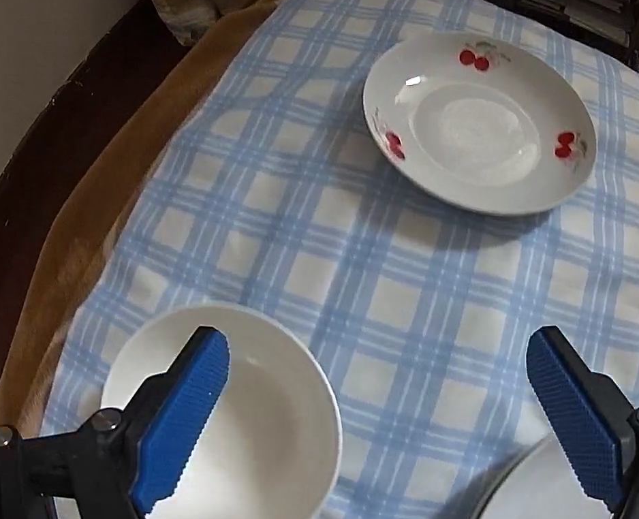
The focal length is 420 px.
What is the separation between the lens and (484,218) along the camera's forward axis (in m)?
0.27

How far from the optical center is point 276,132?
1.066 ft

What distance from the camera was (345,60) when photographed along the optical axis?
1.141ft

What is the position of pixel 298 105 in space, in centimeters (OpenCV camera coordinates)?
(-2.0, -12.4, 32.7)

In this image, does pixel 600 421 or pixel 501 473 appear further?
pixel 501 473

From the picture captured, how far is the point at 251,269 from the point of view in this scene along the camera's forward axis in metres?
0.29

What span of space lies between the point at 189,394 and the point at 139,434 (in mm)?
20

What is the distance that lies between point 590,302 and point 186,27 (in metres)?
1.04

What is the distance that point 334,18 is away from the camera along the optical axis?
37.4 cm

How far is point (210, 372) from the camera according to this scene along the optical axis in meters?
0.11

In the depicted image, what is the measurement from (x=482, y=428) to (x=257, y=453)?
13.9cm

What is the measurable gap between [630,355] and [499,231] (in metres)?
0.14

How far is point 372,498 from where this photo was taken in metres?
0.23

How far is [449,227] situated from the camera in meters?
0.27

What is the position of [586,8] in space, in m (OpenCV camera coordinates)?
(0.634, -0.604, 0.731)

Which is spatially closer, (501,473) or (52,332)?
(501,473)
